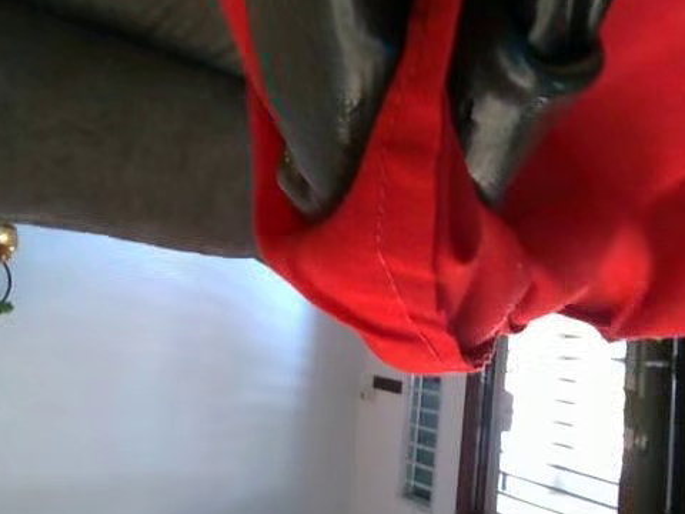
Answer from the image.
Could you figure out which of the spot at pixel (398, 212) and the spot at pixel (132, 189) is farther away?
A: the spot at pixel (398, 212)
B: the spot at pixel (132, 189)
B
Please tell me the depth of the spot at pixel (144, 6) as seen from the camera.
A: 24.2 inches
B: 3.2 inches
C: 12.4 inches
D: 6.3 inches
A
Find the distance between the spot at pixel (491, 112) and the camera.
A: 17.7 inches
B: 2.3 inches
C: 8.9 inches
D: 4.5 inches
B
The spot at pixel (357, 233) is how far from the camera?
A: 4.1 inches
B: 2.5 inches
B
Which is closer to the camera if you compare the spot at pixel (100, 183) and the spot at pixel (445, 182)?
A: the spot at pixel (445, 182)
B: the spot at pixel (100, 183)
A
